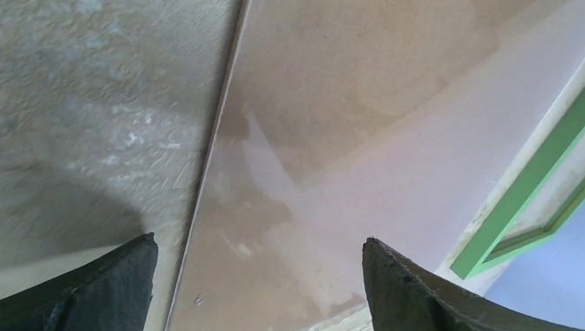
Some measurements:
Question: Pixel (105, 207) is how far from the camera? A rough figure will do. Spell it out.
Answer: thirteen centimetres

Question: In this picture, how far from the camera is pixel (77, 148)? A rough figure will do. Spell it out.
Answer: eleven centimetres

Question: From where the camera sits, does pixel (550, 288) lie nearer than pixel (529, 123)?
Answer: no

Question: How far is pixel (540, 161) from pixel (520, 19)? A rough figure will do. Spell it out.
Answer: twenty-two centimetres

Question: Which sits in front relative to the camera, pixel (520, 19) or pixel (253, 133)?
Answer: pixel (253, 133)

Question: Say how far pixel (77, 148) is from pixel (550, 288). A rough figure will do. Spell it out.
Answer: eighty-four centimetres

